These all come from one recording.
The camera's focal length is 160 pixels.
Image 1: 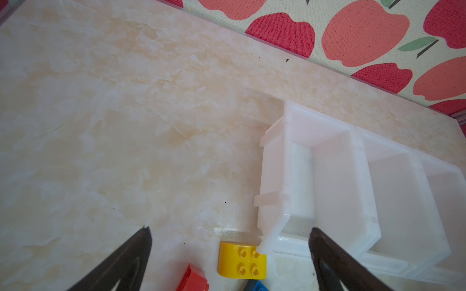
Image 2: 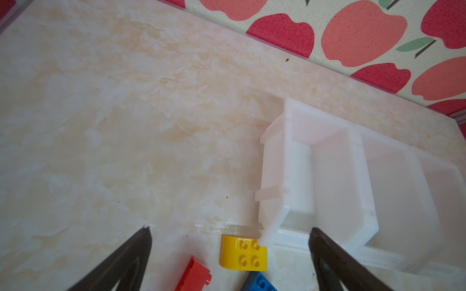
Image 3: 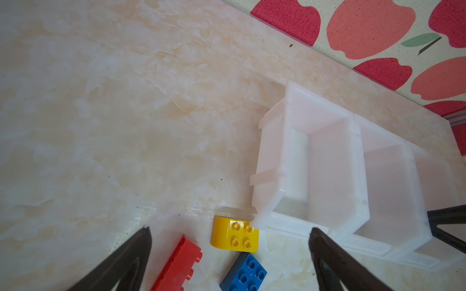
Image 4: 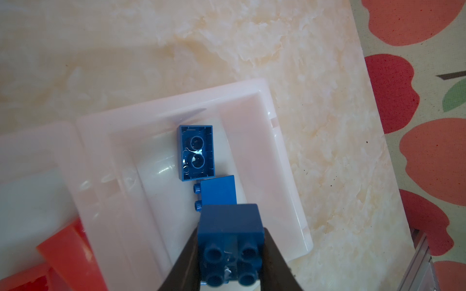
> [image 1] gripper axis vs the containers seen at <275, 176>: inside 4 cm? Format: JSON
{"answer": false}
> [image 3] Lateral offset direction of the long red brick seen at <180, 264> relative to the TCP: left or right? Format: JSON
{"answer": "left"}
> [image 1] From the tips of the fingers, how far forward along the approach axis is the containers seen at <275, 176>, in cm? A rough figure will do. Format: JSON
{"answer_cm": 10}
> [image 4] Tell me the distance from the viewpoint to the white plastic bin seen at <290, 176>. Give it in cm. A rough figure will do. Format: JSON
{"answer_cm": 13}
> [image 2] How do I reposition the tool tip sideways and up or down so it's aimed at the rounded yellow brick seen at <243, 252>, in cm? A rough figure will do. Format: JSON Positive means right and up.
{"right_cm": 2, "up_cm": -11}
